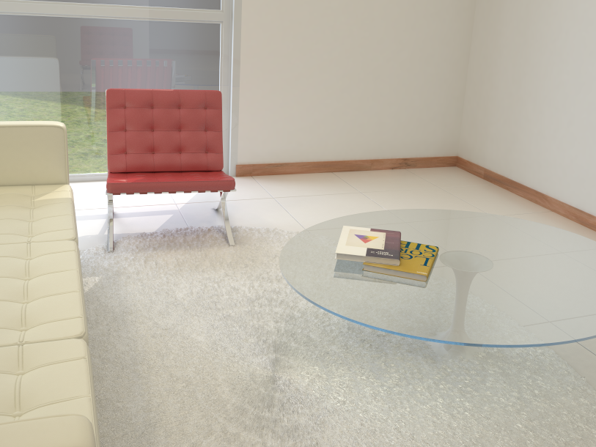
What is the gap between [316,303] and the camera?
2.27 m

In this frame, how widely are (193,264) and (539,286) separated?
5.89 feet

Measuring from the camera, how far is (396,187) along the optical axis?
16.7 ft

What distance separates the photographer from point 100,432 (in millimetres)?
2208

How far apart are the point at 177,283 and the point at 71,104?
2.03 m

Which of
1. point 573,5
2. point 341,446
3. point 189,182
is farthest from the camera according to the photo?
point 573,5

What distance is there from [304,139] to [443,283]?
297 cm

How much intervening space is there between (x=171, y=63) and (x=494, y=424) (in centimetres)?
348

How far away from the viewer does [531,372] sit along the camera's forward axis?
2.65 meters

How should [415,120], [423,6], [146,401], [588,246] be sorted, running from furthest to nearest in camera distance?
[415,120] → [423,6] → [588,246] → [146,401]

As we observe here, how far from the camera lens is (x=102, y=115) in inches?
186

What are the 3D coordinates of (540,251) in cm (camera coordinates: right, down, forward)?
(107, 12, 284)

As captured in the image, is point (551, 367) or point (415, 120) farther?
point (415, 120)

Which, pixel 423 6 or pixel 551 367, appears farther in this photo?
pixel 423 6

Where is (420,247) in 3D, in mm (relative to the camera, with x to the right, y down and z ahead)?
(518, 100, 2745)

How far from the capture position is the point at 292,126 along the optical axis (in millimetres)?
5179

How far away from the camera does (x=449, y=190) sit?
16.7 ft

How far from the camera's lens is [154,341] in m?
2.76

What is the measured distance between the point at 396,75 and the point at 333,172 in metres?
0.98

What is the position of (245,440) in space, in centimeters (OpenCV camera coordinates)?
(-17, 71, 220)

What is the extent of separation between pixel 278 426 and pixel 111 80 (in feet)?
10.5

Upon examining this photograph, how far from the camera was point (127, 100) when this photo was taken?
3897 mm

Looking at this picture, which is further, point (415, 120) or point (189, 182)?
point (415, 120)
